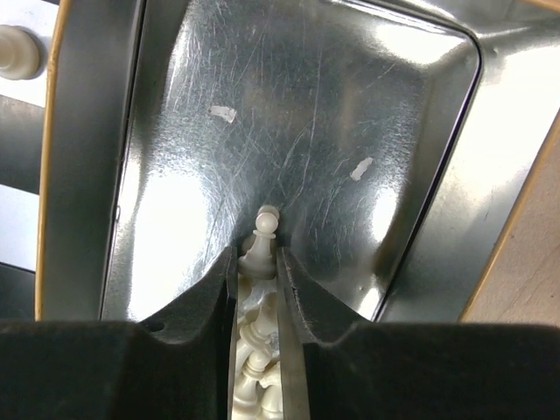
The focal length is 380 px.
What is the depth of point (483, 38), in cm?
11.9
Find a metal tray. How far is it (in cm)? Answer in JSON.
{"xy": [356, 113], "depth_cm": 13.3}
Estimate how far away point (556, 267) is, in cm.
15.2
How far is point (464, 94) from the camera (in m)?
0.129
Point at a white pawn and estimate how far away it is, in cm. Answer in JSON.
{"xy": [3, 50], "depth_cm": 10.9}
